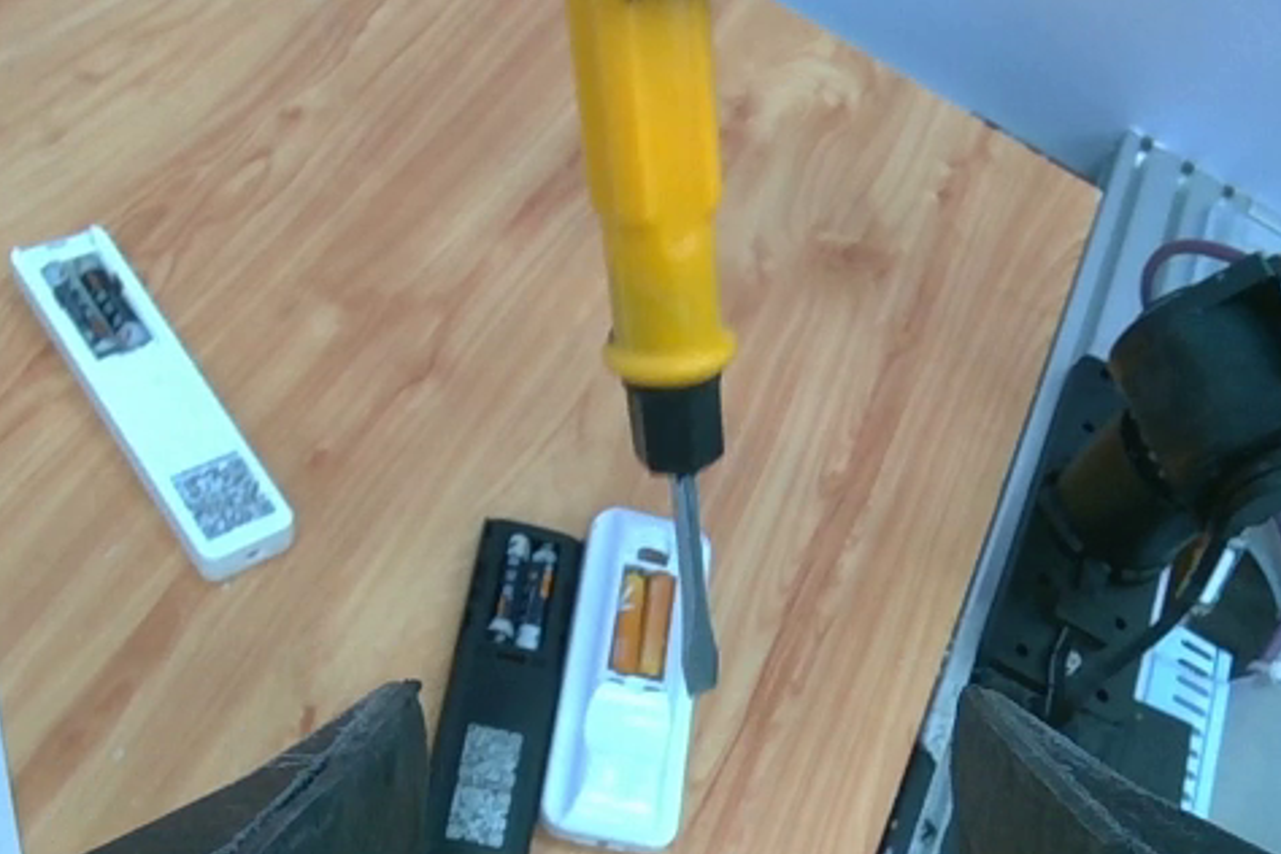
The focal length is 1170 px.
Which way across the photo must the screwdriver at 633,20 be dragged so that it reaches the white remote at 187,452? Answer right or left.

Left

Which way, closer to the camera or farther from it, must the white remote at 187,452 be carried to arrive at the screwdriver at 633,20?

Closer

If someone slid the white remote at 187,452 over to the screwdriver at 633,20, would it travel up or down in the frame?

Up

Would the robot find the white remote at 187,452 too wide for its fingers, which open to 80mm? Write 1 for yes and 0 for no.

0

